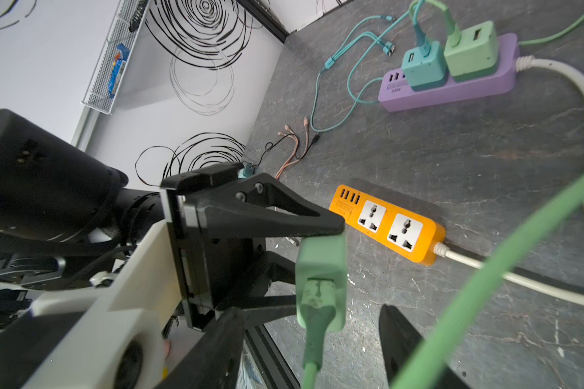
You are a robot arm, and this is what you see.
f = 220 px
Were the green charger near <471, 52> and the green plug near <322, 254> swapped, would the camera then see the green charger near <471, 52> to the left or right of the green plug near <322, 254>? left
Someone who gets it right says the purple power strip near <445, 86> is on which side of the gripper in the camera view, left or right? right
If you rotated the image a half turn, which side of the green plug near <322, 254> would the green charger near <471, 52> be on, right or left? left
